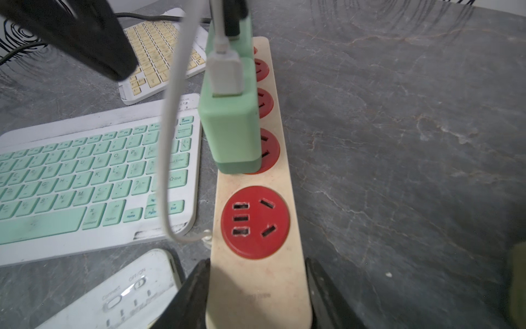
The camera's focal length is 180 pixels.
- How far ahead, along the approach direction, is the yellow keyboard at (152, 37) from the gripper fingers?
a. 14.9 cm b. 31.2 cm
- b
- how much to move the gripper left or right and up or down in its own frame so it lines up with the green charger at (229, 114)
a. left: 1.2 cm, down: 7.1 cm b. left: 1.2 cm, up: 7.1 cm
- b
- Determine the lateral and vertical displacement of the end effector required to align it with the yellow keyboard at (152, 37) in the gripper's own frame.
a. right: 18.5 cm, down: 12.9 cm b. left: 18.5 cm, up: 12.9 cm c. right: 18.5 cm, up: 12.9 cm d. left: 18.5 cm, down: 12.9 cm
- b
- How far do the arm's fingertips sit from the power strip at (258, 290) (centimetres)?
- 1.4 cm
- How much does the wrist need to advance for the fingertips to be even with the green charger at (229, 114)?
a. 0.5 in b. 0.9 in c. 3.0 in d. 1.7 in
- a
